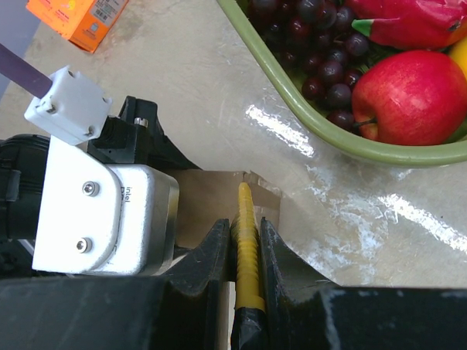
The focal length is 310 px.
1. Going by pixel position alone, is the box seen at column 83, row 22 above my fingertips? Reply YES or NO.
YES
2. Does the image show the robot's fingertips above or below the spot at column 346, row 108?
Below
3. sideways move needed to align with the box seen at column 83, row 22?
Left by 0.213 m
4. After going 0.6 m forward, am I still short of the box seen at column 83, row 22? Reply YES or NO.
NO
